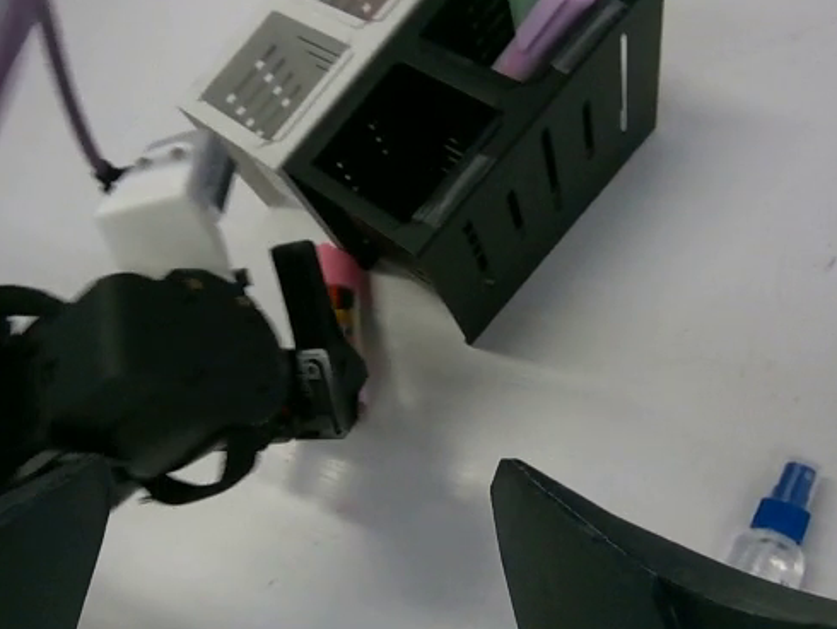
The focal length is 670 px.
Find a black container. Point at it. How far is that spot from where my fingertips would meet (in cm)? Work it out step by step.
Where the fingertips would meet: at (297, 472), depth ≈ 14.9 cm
Black container: at (455, 170), depth ≈ 33.3 cm
Forward = object depth − fingertip depth = 33.3 − 14.9 = 18.4 cm
Right of the fingertips ≈ 7.1 cm
Down from the fingertips ≈ -12.7 cm
Straight-line distance = √(forward² + right² + down²) = √(18.4² + 7.1² + (-12.7)²) = 23.5 cm
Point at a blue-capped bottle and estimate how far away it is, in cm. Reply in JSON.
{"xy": [766, 552], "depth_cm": 32.5}
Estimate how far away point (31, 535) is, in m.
0.111
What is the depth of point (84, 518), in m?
0.136
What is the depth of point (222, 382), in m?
0.211
